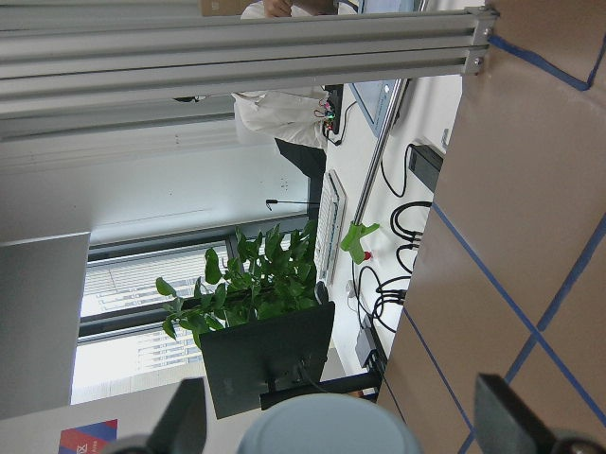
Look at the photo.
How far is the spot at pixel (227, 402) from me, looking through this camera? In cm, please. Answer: About 116.0 centimeters.
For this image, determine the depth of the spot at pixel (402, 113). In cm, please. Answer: About 83.4 centimeters.
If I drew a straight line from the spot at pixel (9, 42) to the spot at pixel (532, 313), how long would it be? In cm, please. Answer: About 56.0 centimeters.
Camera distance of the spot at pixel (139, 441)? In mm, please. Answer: About 108 millimeters.
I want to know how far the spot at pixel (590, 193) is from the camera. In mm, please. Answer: About 382 millimeters.
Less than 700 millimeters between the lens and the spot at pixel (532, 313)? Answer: Yes.
